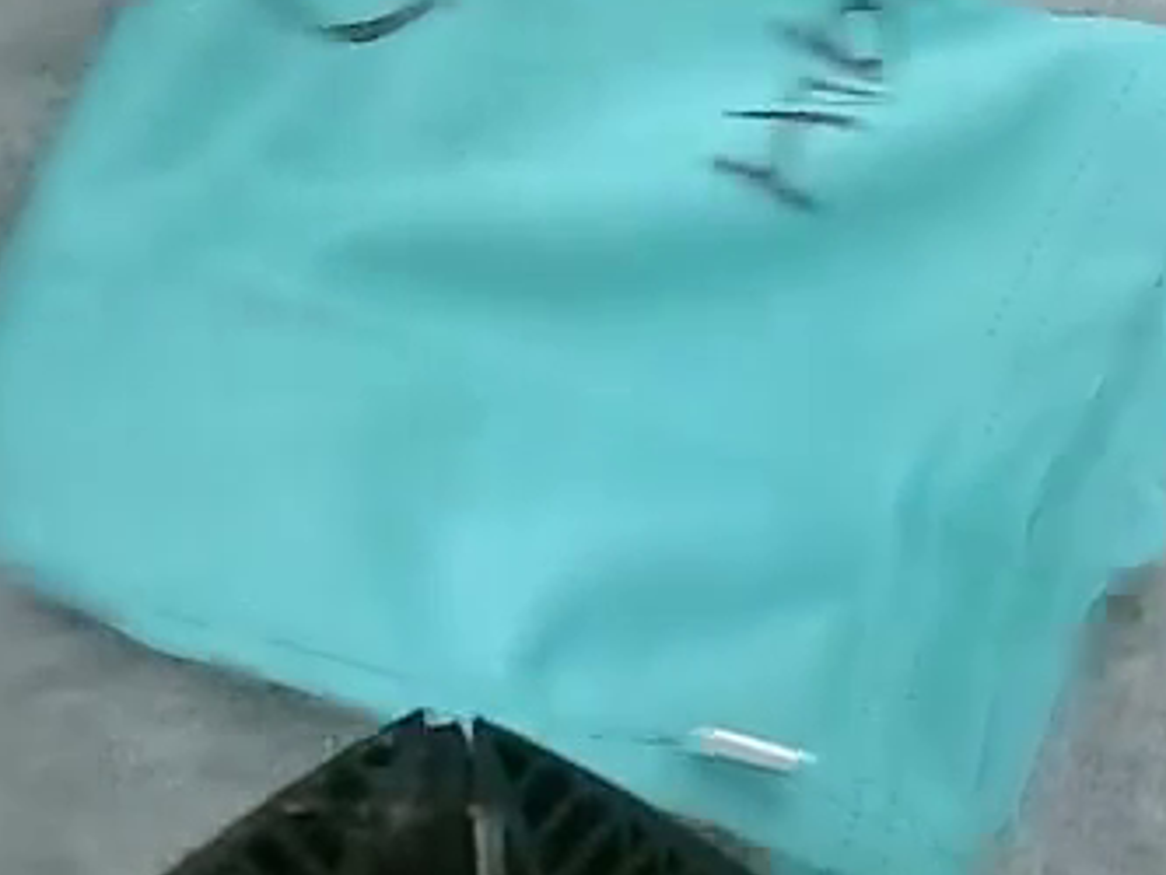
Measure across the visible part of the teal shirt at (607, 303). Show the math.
Actual span ≈ 17.1 cm
Endpoints: (100, 50), (1146, 573)
Span in the image = √((1146 - 100)² + (573 - 50)²) = 1169 px
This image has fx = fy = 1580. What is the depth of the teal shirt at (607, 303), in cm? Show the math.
Depth = focal length × actual span / span in the image = 1580 × 17.1 / 1169 = 23.1 cm
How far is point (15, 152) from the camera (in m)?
0.215
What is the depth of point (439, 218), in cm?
21.3
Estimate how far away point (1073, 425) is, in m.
0.238
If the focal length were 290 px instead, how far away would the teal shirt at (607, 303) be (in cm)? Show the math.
Depth = focal length × actual span / span in the image = 290 × 17.1 / 1169 = 4.2 cm
